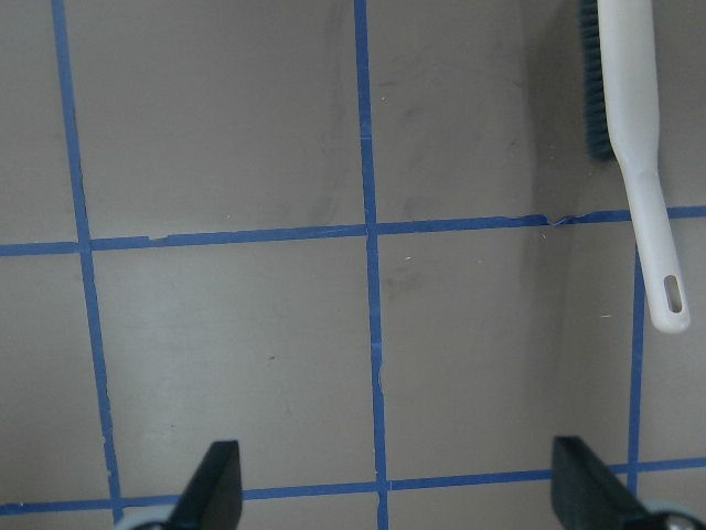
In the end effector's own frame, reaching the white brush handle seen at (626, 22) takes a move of 18.6 cm right, 21.6 cm up and 23.1 cm forward.
